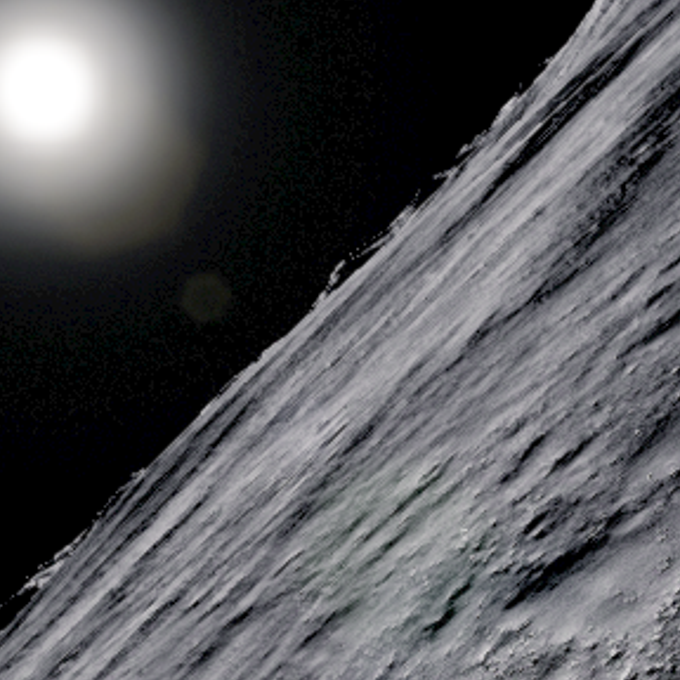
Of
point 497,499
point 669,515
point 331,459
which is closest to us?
point 669,515

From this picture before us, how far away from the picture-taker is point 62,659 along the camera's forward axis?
29.8m

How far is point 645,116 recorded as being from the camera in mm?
22164

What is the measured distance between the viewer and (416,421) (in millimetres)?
15337

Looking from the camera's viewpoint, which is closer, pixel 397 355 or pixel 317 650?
pixel 317 650

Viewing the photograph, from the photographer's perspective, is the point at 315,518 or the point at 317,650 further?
the point at 315,518

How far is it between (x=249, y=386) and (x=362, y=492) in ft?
189

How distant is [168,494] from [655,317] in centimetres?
5209

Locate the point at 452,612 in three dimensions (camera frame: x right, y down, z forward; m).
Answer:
(1.06, 2.71, 7.61)

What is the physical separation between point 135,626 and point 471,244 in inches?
750

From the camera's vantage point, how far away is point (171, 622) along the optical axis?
1820 cm

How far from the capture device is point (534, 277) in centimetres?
1740

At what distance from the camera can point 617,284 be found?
12511mm

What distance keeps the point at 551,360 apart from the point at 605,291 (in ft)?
5.56

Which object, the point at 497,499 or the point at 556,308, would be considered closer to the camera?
the point at 497,499

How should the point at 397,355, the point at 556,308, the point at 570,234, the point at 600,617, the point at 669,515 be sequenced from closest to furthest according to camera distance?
1. the point at 600,617
2. the point at 669,515
3. the point at 556,308
4. the point at 570,234
5. the point at 397,355

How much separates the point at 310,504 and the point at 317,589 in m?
5.45

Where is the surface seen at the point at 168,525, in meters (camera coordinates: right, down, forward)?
(-9.76, 10.46, 41.27)

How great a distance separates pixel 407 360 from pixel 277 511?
228 inches

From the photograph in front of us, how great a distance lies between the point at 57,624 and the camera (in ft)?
154

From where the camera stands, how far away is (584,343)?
37.1ft

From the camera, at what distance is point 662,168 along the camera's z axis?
648 inches

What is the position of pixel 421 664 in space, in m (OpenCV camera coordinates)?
(0.72, 3.08, 7.22)
